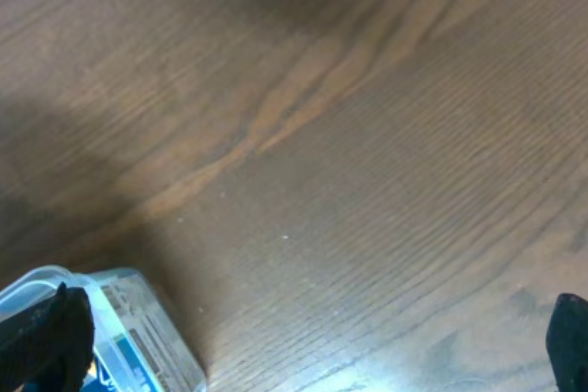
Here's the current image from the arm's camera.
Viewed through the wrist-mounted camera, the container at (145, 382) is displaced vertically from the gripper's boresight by 6.4 inches down.
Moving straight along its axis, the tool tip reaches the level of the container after 4.7 inches.
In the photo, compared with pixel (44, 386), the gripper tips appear higher.
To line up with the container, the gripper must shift left.
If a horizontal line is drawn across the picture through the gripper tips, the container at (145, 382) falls below it.
